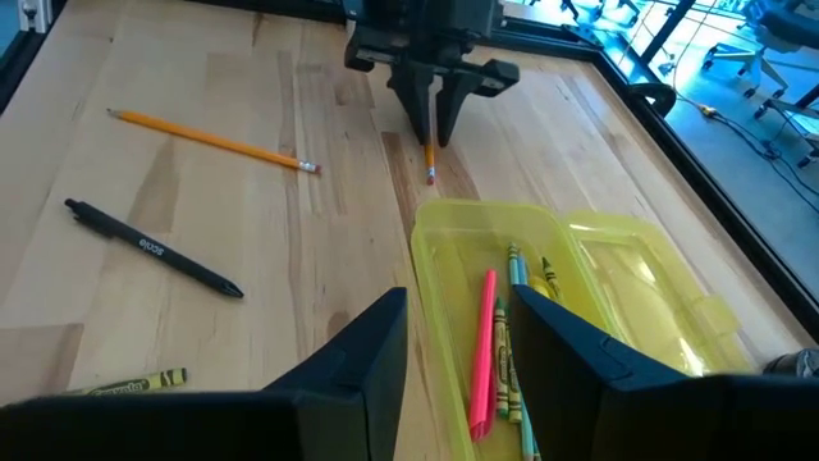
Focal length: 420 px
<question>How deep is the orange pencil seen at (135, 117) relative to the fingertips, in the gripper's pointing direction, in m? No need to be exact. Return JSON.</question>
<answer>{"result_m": 0.28}</answer>
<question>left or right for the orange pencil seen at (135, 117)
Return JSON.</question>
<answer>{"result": "left"}</answer>
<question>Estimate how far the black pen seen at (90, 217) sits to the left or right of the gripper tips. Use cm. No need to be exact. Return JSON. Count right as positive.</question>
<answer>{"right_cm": -24}</answer>
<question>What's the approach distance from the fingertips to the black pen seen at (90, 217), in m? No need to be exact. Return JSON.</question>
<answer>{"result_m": 0.18}</answer>
